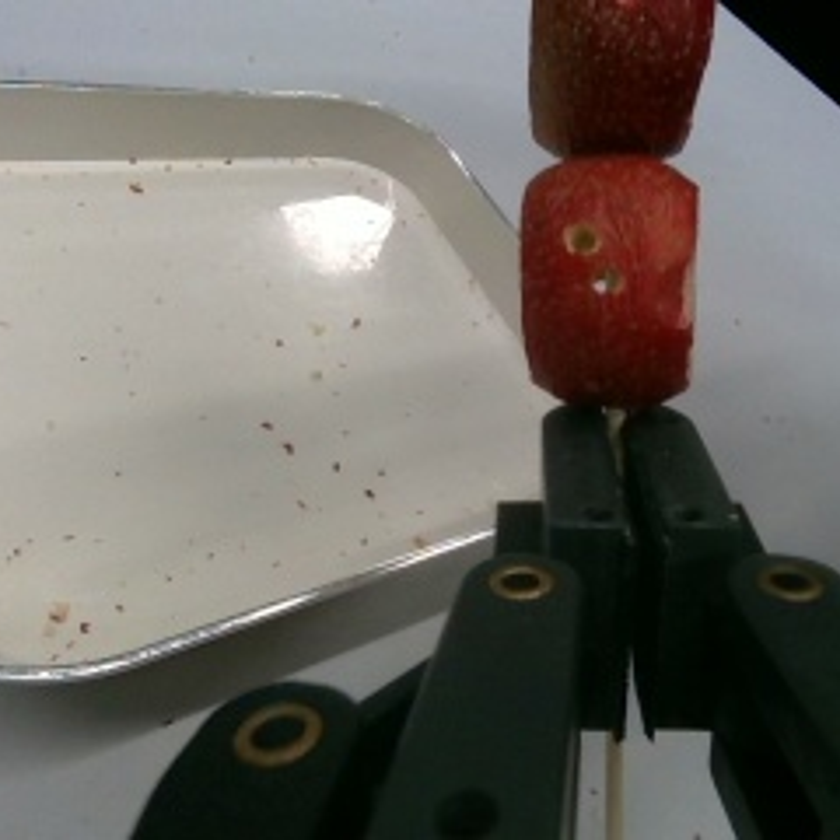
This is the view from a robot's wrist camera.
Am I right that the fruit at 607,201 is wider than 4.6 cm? no
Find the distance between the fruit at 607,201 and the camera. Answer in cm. Depth: 8.6 cm.
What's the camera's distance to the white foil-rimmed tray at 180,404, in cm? I'd estimate 15.9 cm.
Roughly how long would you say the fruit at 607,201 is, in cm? Roughly 2.9 cm.
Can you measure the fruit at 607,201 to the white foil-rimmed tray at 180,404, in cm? They're about 11.2 cm apart.
